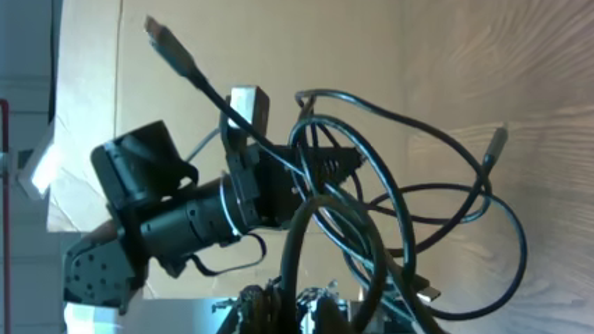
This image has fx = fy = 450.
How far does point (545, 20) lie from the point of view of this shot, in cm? Somewhere near 40.3 cm.
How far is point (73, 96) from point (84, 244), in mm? That's roughly 732 mm.
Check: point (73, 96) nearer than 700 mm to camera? No
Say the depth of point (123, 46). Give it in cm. Its depth is about 101.4 cm.
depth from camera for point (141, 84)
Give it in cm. Maybe 101.9 cm.
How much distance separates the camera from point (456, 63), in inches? The camera is 24.8 in from point (456, 63).
